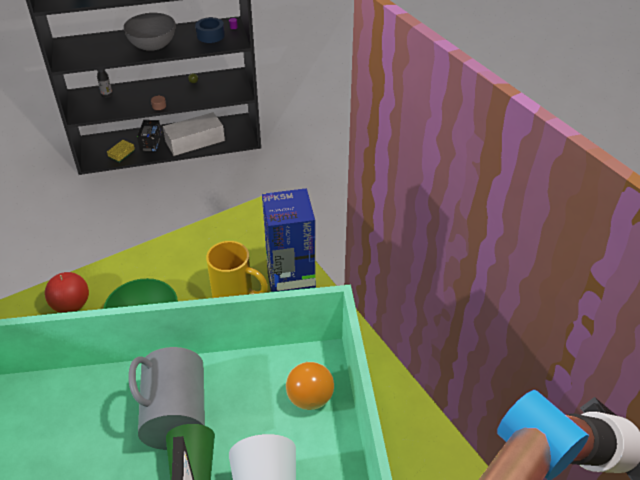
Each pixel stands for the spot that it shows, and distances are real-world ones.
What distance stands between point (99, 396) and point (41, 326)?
0.14 m

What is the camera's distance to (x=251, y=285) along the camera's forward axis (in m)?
1.25

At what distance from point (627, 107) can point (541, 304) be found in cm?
243.5

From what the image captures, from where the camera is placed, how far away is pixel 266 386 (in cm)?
112.8

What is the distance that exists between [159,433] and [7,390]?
0.917 ft

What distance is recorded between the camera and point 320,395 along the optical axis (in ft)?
3.47

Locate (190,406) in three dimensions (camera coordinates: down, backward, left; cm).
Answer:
(22.9, -101.1, 17.8)

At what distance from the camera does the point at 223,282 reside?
1.19 meters

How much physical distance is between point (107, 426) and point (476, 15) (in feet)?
10.86

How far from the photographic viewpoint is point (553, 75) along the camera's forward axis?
342.9cm

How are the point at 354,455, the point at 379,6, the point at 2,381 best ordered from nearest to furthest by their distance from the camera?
the point at 354,455 < the point at 2,381 < the point at 379,6

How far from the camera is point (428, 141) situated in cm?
124.7

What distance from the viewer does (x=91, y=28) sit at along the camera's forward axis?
12.261ft

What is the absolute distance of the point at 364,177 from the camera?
1.50 meters

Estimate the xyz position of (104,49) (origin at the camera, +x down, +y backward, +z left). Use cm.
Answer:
(-70.1, -270.0, 79.3)

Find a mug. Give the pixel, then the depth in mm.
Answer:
[233,278], 1189 mm

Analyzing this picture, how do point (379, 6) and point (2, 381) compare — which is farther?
point (379, 6)

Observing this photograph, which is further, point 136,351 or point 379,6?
point 379,6
